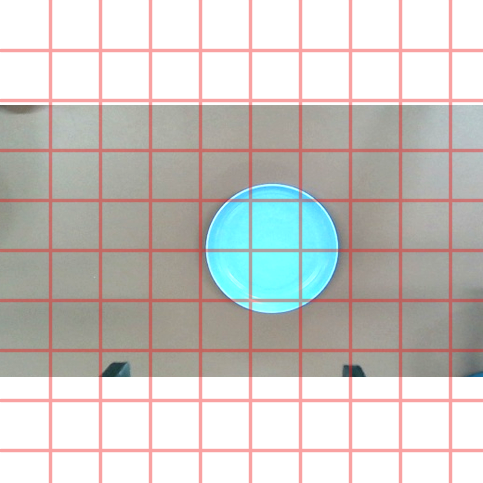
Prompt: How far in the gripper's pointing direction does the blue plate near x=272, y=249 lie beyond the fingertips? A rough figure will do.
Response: approximately 39 cm

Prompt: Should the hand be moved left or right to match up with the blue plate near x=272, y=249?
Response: right

